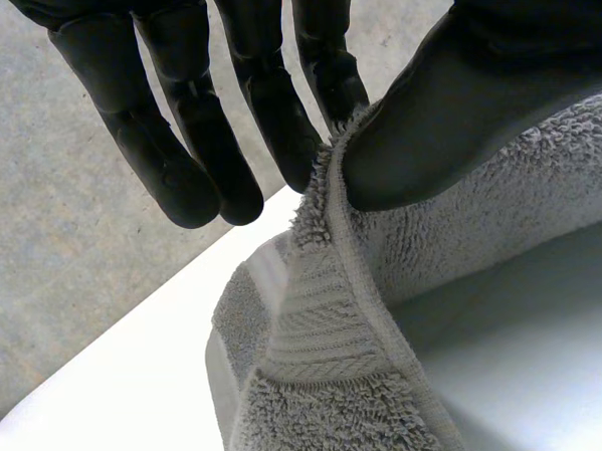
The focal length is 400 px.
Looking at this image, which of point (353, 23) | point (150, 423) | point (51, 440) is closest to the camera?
point (150, 423)

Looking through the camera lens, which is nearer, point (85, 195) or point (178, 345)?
point (178, 345)

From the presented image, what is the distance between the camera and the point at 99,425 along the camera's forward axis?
1.371 feet

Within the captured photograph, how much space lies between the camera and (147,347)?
52.2 cm

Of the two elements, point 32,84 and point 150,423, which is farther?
point 32,84

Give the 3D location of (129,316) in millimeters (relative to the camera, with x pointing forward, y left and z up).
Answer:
(657, 286, -153)

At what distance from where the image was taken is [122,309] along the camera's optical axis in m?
0.674

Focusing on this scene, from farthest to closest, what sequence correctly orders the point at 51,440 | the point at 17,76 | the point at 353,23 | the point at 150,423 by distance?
the point at 353,23 > the point at 17,76 > the point at 51,440 > the point at 150,423

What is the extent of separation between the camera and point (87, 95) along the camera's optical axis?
24.32 inches

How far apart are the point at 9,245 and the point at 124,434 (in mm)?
391

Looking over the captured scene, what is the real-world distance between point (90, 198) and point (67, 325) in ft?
0.699

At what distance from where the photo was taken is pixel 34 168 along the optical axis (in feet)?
1.970

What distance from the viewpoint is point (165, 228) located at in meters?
0.689

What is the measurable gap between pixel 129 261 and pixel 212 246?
141 mm

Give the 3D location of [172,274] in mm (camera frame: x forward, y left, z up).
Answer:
(701, 228, -87)

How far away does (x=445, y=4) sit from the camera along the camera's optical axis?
0.883 meters

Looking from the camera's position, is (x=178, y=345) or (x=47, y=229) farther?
(x=47, y=229)

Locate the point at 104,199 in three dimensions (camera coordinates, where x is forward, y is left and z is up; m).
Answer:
(0.645, 0.322, 0.043)

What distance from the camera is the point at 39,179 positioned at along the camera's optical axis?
0.605 m

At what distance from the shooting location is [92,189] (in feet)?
2.087

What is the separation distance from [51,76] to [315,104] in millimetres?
443

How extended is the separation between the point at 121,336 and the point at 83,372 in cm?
6.7

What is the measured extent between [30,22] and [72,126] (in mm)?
152
